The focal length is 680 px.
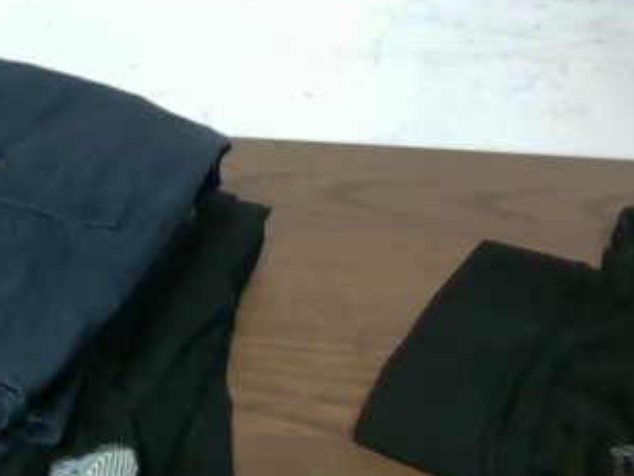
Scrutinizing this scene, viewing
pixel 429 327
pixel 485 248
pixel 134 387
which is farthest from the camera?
pixel 485 248

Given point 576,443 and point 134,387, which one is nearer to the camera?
point 134,387

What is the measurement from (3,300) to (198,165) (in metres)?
0.111

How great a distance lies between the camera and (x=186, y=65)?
566 millimetres

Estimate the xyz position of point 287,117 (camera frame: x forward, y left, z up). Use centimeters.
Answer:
(59.2, 2.6, 10.5)

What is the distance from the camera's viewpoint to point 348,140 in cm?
60.4

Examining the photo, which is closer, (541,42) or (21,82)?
(21,82)

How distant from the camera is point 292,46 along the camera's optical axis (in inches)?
22.01

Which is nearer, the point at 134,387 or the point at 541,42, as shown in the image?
the point at 134,387

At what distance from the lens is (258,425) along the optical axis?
0.320m

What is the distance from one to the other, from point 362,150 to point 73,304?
1.276 feet

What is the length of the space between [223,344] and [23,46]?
1.200 feet

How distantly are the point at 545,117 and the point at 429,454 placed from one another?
38.0cm

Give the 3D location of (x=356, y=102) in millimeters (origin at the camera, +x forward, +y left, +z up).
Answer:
(586, -33, 116)

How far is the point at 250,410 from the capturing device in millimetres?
328

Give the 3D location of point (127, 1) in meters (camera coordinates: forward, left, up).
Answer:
(0.537, 0.153, 0.191)

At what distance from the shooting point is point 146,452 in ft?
0.858

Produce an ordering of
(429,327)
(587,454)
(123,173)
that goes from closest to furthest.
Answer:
(123,173) → (587,454) → (429,327)

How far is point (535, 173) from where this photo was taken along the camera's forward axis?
58.5 centimetres

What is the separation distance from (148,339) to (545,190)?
0.380 metres

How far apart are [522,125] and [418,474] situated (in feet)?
1.259

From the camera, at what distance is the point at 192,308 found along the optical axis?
31.9cm

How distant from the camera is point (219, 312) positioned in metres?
0.332
